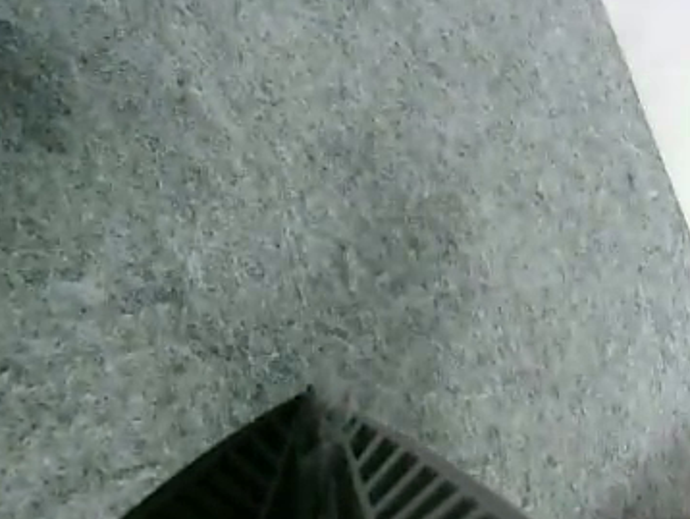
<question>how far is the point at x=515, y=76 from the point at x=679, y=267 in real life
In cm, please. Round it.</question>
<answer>14 cm</answer>
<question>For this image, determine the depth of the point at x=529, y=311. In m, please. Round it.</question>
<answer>0.34 m</answer>
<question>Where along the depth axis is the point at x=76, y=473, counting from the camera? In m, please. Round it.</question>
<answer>0.20 m</answer>
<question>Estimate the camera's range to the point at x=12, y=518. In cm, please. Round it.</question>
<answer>19 cm</answer>
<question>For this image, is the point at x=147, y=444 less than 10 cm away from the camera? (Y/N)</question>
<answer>N</answer>
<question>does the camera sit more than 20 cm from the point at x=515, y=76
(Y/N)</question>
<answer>Y</answer>
